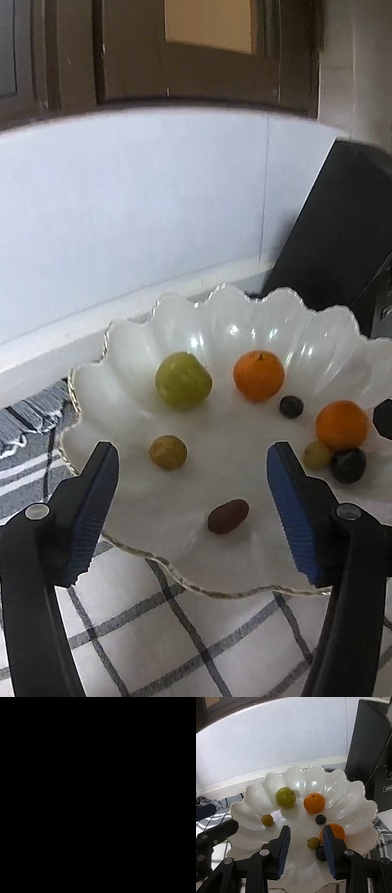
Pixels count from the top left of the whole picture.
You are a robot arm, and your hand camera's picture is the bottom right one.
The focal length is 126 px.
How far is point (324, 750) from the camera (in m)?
0.350
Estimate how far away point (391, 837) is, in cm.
20.2
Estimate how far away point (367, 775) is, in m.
0.224
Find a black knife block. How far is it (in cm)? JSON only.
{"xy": [371, 753], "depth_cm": 19.0}
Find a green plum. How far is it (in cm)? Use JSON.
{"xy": [285, 796], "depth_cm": 27.6}
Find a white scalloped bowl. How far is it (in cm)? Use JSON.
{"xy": [365, 802], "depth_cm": 21.4}
